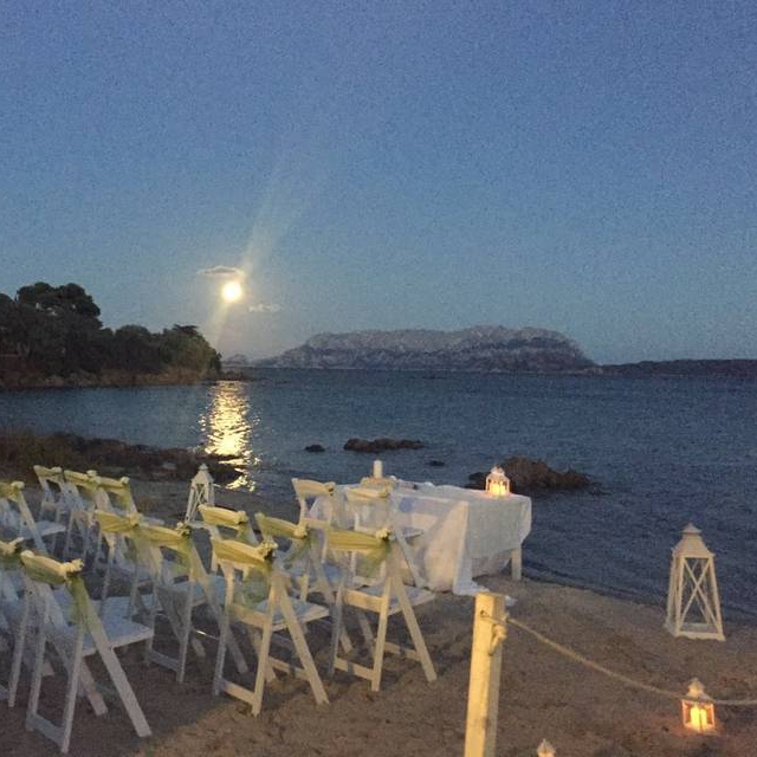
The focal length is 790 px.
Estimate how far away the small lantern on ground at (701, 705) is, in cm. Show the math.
Endpoints: (696, 677), (699, 733)
Actual size ≈ 31.1 cm
Size in pixels = √((699 - 696)² + (733 - 677)²) = 56 px
Distance from the camera = focal length × actual size / size in pixels = 790 × 31.1 / 56 = 438.7 cm
